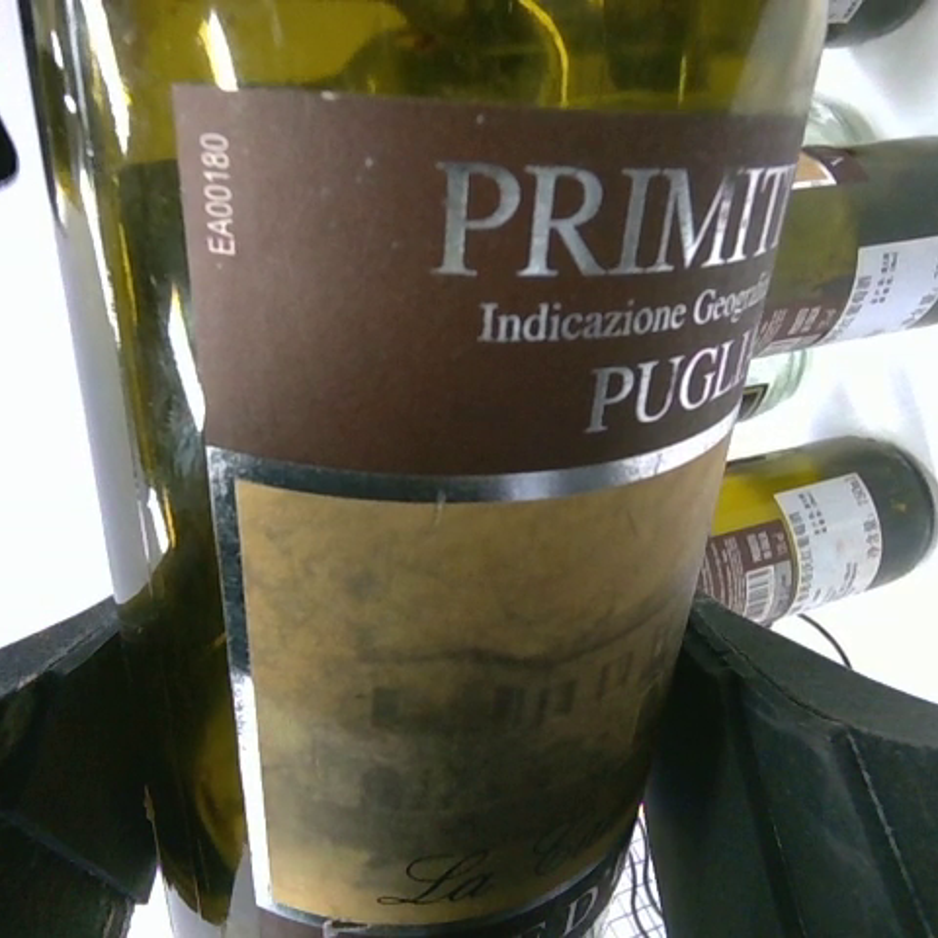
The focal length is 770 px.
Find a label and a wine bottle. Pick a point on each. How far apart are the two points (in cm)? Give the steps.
Label: pixel (477, 317), depth ≈ 5.9 cm
Wine bottle: pixel (903, 229), depth ≈ 26.1 cm
Gap in the image plane ≈ 17.1 cm
Depth gap = 26.1 − 5.9 = 20.2 cm
Total distance = √(gap in the image plane² + depth gap²) = √(17.1² + 20.2²) = 26.5 cm
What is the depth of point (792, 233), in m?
0.25
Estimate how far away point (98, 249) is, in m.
0.07
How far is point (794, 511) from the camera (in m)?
0.32
